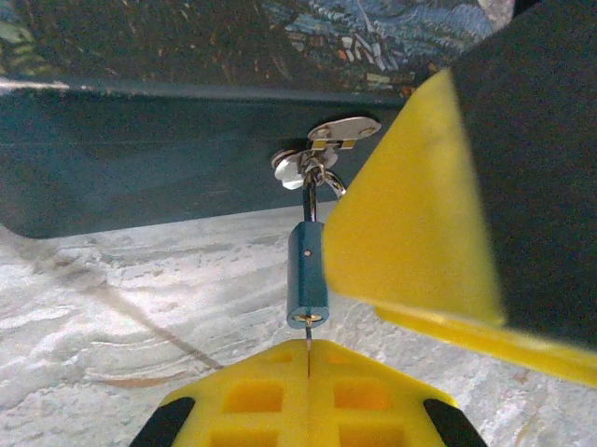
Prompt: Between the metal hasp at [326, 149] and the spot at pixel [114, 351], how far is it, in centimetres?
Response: ~8.8 cm

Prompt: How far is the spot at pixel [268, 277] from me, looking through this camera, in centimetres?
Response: ~14.3 cm

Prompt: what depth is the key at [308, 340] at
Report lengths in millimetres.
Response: ~88 mm

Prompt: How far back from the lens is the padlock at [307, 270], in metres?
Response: ~0.094 m

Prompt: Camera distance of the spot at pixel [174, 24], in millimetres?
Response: ~67 mm

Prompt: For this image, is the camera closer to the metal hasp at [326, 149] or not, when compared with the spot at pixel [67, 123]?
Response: No

